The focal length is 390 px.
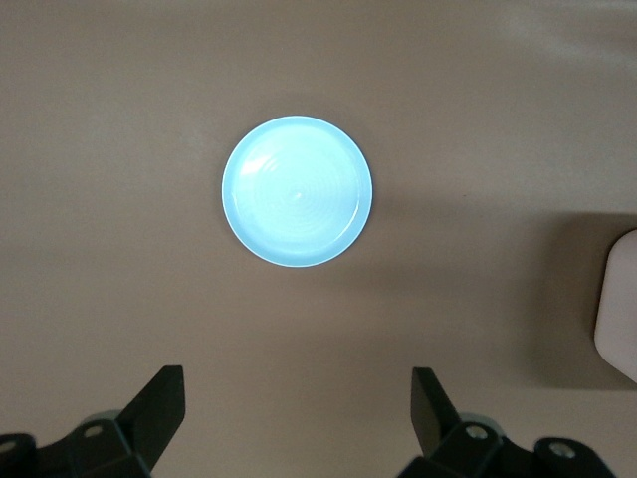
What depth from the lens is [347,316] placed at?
0.525 meters

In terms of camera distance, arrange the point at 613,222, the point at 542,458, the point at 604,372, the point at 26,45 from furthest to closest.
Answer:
the point at 604,372
the point at 613,222
the point at 26,45
the point at 542,458

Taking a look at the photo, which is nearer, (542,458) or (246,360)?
(542,458)

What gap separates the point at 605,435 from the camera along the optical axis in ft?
1.885

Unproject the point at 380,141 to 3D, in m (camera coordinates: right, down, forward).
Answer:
(0.075, -0.129, 0.490)

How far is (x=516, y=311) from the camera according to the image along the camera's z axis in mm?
535

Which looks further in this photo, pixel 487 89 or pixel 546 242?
pixel 546 242

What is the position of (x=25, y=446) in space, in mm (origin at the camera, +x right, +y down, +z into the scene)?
(-75, 52, 98)

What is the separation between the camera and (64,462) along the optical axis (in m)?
0.099

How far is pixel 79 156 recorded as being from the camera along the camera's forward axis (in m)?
0.475

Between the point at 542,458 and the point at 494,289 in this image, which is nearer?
the point at 542,458

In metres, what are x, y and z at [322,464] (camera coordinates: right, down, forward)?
(0.002, 0.323, 0.560)

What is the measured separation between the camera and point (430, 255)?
1.695ft

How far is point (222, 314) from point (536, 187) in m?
0.451

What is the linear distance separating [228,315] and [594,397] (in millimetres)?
545

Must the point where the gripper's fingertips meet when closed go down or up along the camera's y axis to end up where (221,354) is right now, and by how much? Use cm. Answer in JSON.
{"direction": "down", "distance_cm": 8.9}

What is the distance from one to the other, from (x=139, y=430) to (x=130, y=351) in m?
0.460

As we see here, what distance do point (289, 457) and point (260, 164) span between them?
1.365 feet

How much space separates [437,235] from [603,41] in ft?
1.041

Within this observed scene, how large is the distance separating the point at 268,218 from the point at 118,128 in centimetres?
21.3

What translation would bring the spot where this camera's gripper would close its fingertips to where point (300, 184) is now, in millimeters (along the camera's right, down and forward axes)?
(-17, -136, 323)

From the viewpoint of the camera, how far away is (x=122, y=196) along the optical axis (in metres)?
0.485

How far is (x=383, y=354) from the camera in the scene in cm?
53.6

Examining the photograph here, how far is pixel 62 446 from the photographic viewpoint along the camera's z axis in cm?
10.4

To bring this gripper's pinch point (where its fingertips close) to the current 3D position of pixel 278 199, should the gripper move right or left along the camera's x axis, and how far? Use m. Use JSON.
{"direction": "left", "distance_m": 0.045}

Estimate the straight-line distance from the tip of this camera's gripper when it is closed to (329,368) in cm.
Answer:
38.9

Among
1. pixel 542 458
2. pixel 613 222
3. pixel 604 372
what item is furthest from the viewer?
pixel 604 372
